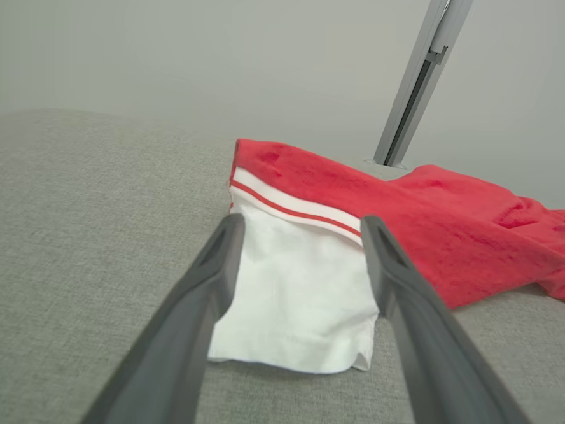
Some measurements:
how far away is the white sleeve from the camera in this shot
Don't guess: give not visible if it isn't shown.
The picture puts the white sleeve at a depth of 170 mm.
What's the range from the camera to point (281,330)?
Point (281,330) has a depth from the camera of 159 mm.
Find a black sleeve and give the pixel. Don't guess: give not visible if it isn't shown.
not visible
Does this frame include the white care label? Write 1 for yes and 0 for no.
0
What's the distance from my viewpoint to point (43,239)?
From the viewpoint of this photo, point (43,239) is 215 mm away.
